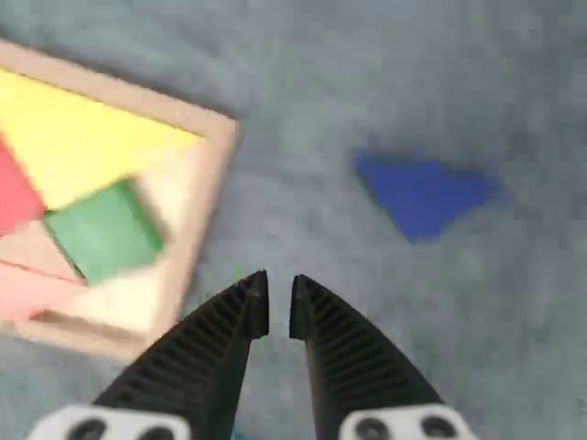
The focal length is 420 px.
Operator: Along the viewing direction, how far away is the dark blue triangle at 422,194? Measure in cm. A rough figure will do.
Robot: 18
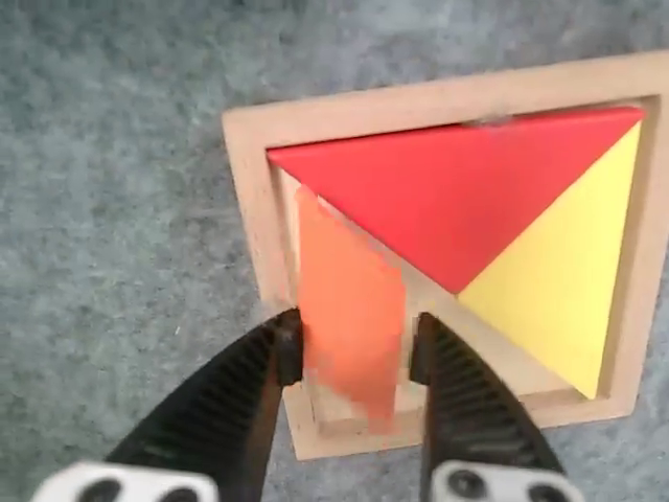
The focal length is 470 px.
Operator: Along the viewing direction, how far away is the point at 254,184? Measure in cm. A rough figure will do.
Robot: 13
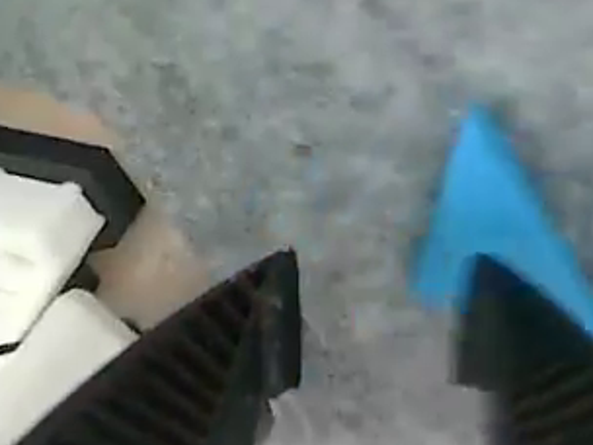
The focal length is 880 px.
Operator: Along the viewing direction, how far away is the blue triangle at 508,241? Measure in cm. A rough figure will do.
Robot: 14
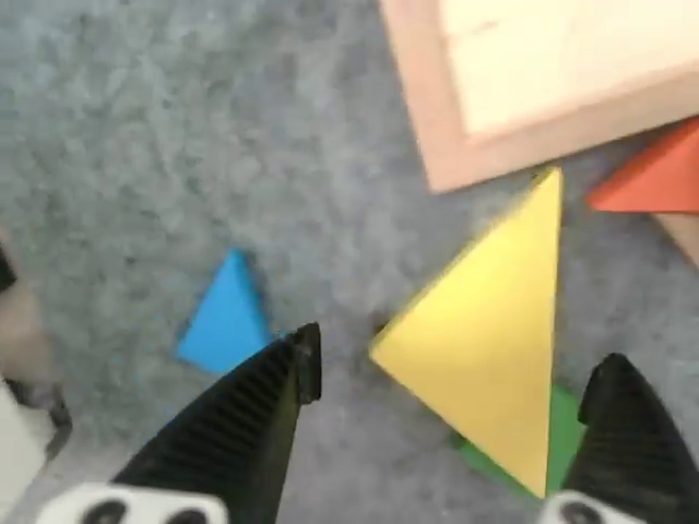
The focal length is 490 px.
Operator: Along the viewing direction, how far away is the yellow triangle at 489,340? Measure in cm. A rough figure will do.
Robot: 14
